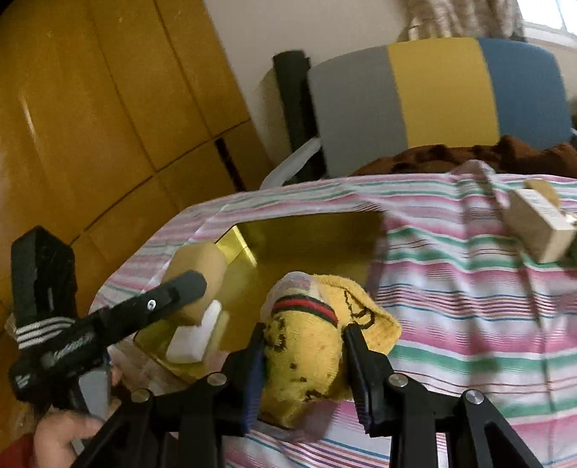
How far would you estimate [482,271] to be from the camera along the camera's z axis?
23.4 cm

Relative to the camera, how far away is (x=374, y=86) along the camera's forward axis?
0.87m

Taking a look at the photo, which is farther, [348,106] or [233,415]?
[348,106]

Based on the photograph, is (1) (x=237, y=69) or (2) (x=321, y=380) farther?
(1) (x=237, y=69)

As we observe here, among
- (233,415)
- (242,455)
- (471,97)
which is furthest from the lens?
(471,97)

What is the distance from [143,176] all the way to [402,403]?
1060 mm

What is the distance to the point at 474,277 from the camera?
0.776 feet

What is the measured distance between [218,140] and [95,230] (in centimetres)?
75.4

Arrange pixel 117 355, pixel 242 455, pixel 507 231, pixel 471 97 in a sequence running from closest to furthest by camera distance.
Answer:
pixel 242 455 → pixel 507 231 → pixel 117 355 → pixel 471 97

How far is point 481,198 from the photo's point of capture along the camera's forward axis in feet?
1.10

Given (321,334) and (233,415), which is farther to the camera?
(321,334)

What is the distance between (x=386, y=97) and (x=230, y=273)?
2.899ft

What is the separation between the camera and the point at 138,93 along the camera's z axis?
82.4 centimetres

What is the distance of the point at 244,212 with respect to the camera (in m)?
0.63

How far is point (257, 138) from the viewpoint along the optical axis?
150.2 cm

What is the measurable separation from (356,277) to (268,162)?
1.39 meters

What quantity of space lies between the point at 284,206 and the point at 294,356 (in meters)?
0.48

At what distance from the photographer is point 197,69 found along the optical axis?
1082mm

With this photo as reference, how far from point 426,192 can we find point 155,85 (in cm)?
111.7

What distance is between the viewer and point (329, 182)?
57.4 centimetres

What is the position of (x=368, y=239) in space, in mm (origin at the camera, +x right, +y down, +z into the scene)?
(111, 7, 350)

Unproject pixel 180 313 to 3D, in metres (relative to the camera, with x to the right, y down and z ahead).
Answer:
(-0.077, 0.054, 0.166)

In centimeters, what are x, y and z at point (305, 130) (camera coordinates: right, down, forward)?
(7.6, -50.0, 117.6)
